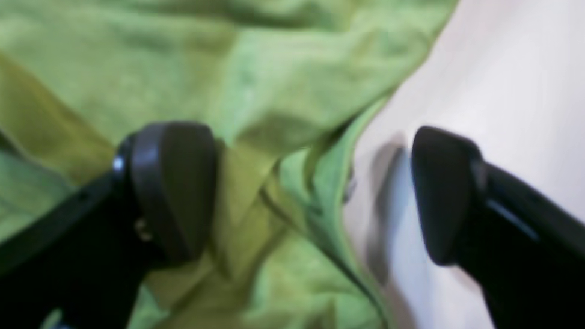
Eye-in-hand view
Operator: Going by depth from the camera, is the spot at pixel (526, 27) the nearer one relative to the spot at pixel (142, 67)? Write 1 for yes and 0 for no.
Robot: 0
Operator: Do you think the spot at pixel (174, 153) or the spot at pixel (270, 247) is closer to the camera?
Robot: Checking the spot at pixel (174, 153) against the spot at pixel (270, 247), the one with less depth is the spot at pixel (174, 153).
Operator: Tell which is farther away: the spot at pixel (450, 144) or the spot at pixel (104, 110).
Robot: Of the spot at pixel (450, 144) and the spot at pixel (104, 110), the camera is farther from the spot at pixel (104, 110).
